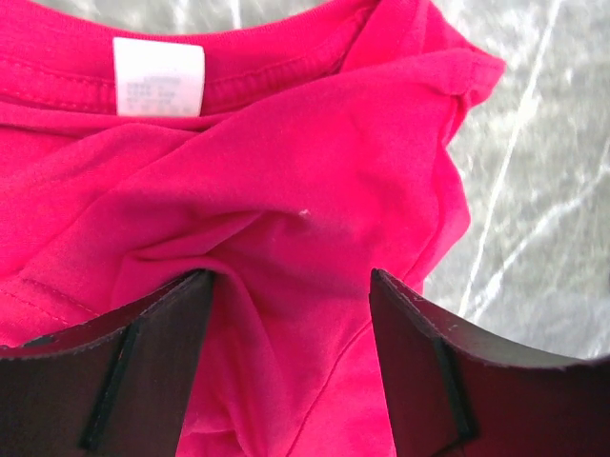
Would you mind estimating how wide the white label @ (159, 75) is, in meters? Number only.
0.028
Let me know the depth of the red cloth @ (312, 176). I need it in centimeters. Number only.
14.3
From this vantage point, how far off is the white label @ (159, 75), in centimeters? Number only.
12.1
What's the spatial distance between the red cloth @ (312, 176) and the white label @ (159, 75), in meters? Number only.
0.063
